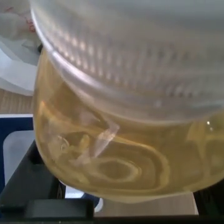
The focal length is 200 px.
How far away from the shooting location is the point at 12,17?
24.9 cm

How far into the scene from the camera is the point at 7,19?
0.800 feet

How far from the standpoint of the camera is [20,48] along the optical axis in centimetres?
24.4

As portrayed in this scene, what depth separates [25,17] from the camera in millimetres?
261

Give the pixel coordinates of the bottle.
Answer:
(142, 137)
